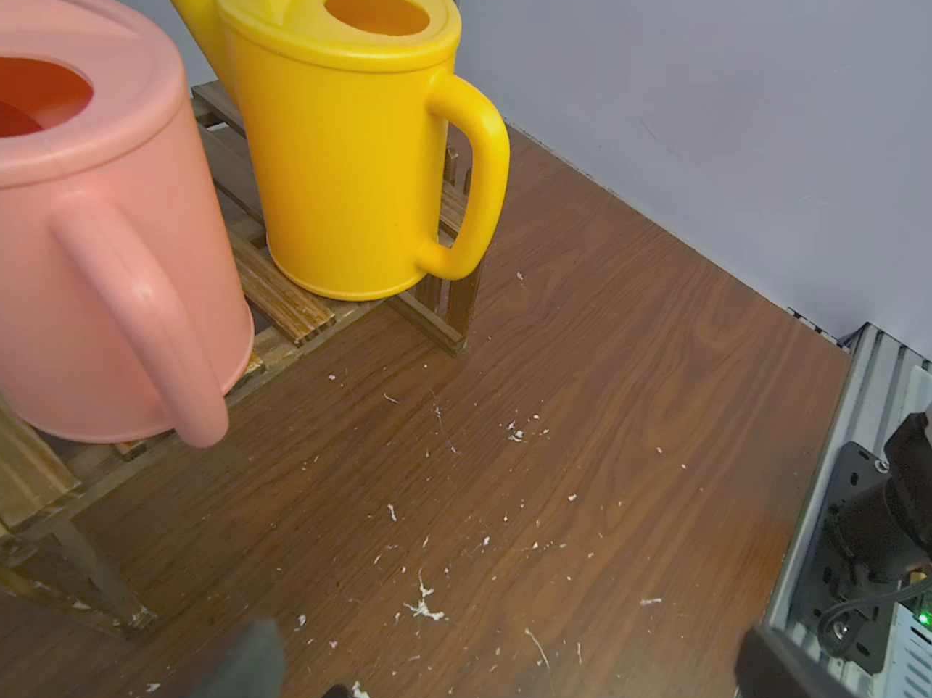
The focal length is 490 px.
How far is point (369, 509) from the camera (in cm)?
37.1
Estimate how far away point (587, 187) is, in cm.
72.9
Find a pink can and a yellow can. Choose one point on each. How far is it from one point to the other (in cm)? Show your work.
Pink can: pixel (7, 166), depth ≈ 11.8 cm
Yellow can: pixel (326, 33), depth ≈ 18.6 cm
Offset in the image plane ≈ 8.8 cm
Depth offset = 18.6 − 11.8 = 6.8 cm
Distance = √(offset in the image plane² + depth offset²) = √(8.8² + 6.8²) = 11.1 cm
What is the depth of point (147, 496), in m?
0.339
